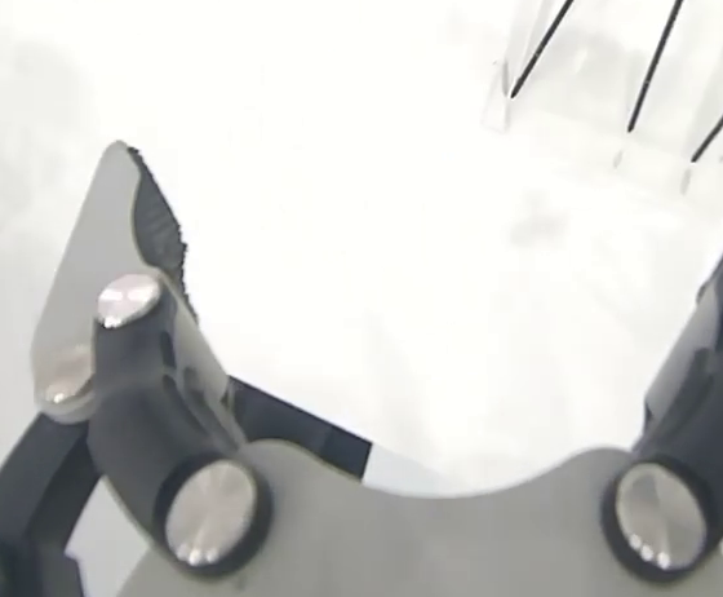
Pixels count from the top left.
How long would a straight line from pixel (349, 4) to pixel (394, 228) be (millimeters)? 104 mm
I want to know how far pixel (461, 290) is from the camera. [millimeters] 279 mm
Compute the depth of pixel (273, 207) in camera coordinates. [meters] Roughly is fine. 0.30 m
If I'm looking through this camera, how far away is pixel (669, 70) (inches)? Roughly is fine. 7 in
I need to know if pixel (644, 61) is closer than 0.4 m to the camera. Yes
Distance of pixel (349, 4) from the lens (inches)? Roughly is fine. 9 in
